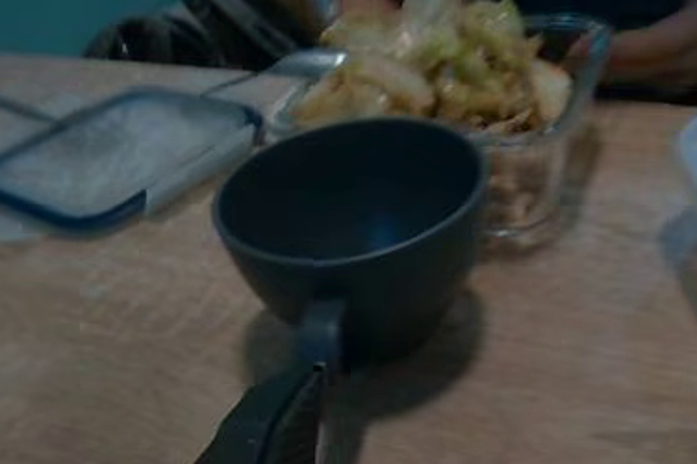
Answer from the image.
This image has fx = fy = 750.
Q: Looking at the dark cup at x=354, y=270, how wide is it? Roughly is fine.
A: Around 9 cm
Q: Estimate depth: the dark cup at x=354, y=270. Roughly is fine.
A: Around 23 cm
